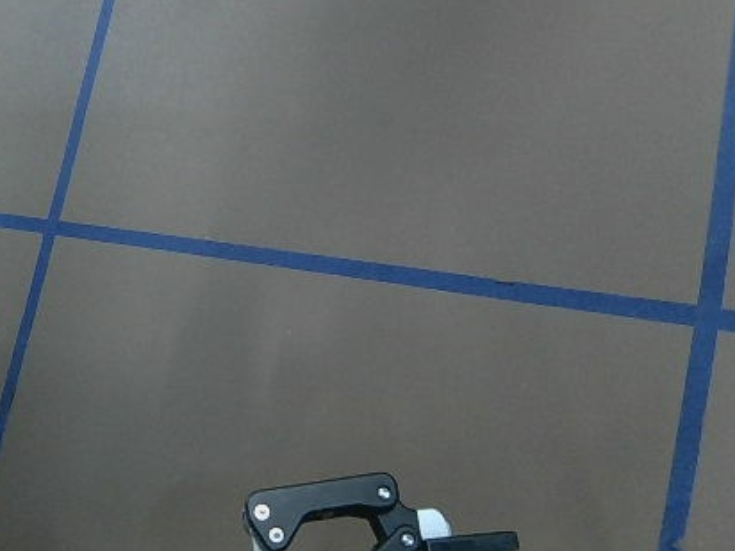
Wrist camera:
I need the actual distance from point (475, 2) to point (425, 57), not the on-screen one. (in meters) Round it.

approx. 0.04 m

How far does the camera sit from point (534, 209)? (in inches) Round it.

approx. 17 in

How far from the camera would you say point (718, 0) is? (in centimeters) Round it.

approx. 42 cm

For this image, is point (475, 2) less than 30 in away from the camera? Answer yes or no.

yes

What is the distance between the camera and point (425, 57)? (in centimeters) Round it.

approx. 47 cm

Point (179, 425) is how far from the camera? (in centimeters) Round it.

approx. 48 cm

